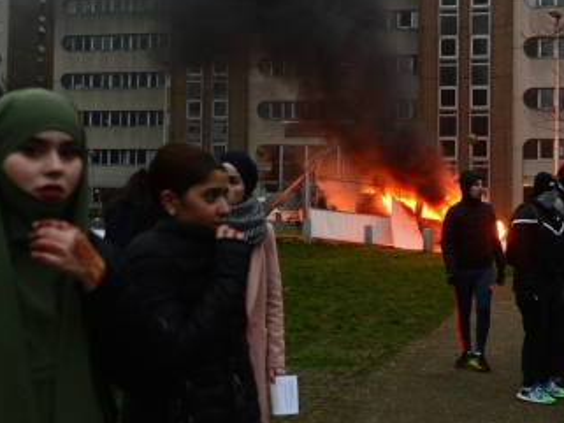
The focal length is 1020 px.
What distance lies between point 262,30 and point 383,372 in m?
25.4

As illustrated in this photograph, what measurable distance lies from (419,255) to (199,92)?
130ft

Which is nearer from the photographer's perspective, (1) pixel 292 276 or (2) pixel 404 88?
(1) pixel 292 276

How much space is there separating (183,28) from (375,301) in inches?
643

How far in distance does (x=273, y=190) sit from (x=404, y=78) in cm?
2078

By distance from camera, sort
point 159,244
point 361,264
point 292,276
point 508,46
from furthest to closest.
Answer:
1. point 508,46
2. point 361,264
3. point 292,276
4. point 159,244

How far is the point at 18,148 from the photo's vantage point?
7.19 feet

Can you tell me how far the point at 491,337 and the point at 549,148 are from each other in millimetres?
48368

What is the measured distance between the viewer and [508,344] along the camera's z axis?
1175 centimetres

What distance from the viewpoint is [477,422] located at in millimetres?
7312

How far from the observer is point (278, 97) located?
63928 millimetres

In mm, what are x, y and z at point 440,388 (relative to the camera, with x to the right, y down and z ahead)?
(1349, 1511, 8691)

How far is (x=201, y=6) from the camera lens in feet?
99.0

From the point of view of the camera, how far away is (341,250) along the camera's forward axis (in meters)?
29.4

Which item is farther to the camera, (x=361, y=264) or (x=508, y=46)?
(x=508, y=46)

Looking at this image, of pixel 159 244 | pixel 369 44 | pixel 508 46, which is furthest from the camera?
pixel 508 46

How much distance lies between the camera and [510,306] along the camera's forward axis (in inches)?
660

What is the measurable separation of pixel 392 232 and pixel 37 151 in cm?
3372

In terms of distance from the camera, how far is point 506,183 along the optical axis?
194ft

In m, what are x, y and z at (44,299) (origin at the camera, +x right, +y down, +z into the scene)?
(-0.51, 0.19, 2.25)

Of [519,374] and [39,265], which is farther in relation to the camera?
[519,374]

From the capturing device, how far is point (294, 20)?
110 feet

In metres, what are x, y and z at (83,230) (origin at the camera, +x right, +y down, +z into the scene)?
(-0.43, 0.04, 2.27)
